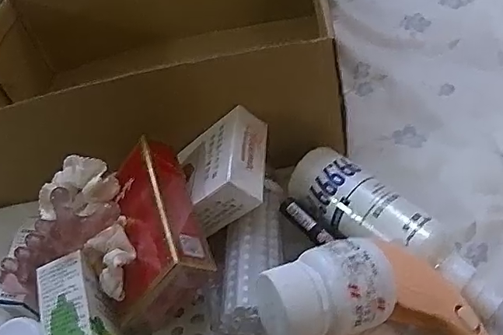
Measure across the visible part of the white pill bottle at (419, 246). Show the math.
True size ≈ 13.2 cm
Edges: (296, 165), (501, 300)
Size in the image = √((501 - 296)² + (300 - 165)²) = 245 px
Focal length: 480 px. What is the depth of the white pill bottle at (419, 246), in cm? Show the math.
Distance = focal length × true size / size in the image = 480 × 13.2 / 245 = 25.9 cm
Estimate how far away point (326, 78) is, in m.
0.243
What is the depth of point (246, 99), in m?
0.259
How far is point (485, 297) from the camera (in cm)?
22.1
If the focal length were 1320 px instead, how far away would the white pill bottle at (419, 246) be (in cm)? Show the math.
Distance = focal length × true size / size in the image = 1320 × 13.2 / 245 = 71.1 cm
